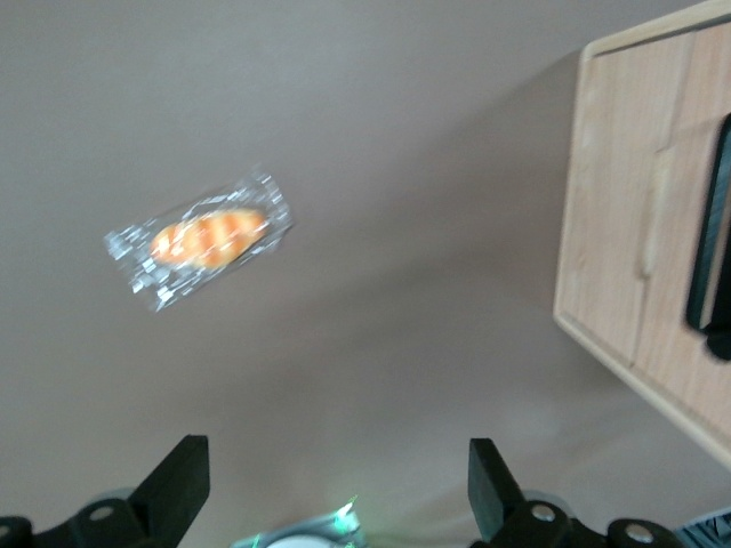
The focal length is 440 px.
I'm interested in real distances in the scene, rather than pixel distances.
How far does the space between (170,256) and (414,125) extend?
32.1 centimetres

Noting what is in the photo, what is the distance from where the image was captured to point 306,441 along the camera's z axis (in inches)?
24.73

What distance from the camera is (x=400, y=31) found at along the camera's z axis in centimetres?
47.1

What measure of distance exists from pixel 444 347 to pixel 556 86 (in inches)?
13.69

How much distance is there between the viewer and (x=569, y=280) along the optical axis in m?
0.559

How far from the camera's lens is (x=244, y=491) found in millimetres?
646

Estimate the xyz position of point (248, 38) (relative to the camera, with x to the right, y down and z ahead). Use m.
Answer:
(-0.125, -0.252, 0.459)

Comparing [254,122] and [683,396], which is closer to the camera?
[683,396]

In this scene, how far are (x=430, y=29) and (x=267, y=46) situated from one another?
17.4cm

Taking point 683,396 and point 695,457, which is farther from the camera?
point 695,457

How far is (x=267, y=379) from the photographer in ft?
1.936

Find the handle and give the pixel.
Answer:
(711, 246)

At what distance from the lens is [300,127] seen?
492mm

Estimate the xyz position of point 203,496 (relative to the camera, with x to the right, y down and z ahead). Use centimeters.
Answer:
(-5.4, 7.1, 14.5)

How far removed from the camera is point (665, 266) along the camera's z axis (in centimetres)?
39.5

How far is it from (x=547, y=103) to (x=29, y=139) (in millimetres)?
573

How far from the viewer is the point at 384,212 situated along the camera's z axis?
53.3 cm

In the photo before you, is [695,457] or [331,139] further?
[695,457]
